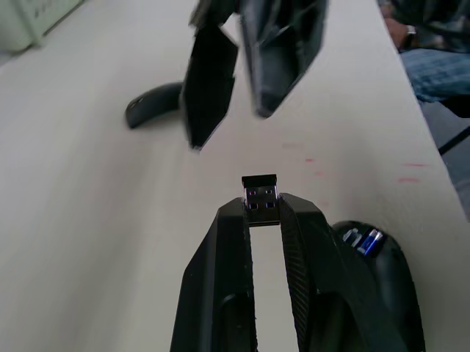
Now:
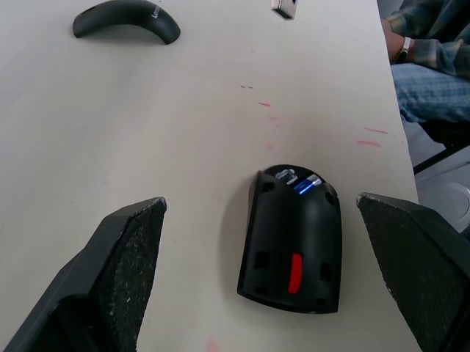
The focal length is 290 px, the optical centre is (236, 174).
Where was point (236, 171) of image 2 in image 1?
hidden
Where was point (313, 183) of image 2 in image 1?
[375, 239]
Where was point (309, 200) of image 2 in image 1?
[376, 259]
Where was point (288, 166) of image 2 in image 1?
[349, 224]
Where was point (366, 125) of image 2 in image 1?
[403, 161]
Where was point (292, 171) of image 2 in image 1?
[356, 230]
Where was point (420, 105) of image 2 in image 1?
[435, 87]
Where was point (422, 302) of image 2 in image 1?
on the gripper
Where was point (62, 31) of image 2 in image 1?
[116, 125]
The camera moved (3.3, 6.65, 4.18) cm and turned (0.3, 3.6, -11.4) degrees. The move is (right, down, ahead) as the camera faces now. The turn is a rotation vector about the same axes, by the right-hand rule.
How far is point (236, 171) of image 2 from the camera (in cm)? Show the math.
In image 1: hidden, so can't triangulate
Depth: about 22.2 cm
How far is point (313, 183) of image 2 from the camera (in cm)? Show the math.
In image 1: (375, 239)
Lens distortion: small
Without the rotation = (375, 239) rotated by (-0.3, -3.6, 11.4) degrees = (338, 263)
Disparity in y = 263 - 183 = 80 px
Pixels from centre = 263 - 174 = 89 px
Depth = (focal length * move down - pixels from centre * move ahead) / disparity = (290 * 6.65 - 89 * 4.18) / 80 = (1928.5 - 372.02) / 80 = 1556.48 / 80 = 19.5 cm
